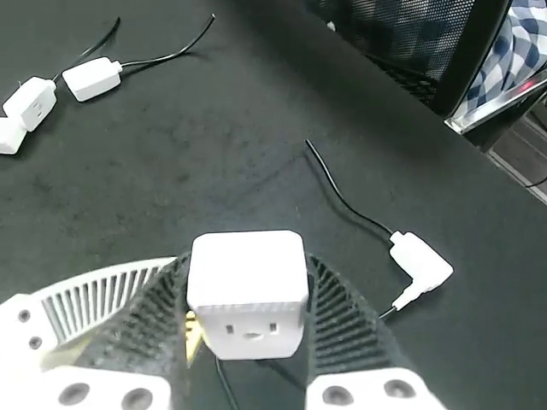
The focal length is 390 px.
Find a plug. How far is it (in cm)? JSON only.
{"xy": [94, 77], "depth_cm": 40.6}
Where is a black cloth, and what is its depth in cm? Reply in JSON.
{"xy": [191, 151], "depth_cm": 39.7}
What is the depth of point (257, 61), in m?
0.46
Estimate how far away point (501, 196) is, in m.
0.41
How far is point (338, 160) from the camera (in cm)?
40.8
